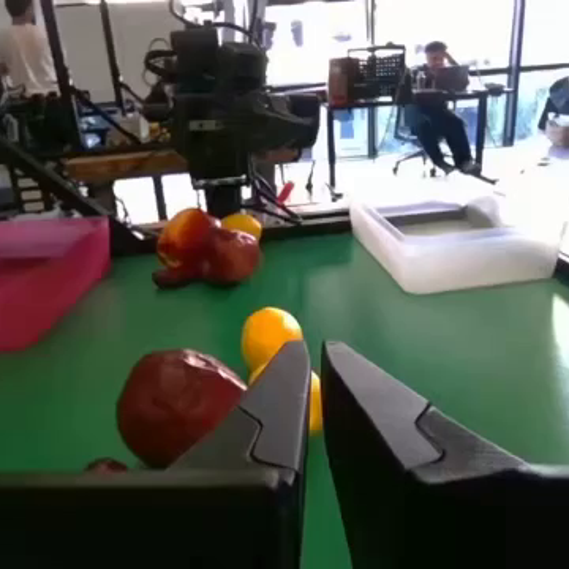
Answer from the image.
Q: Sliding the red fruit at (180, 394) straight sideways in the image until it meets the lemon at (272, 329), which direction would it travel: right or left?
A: Right
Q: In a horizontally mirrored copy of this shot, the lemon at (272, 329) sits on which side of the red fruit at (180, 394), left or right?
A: Left
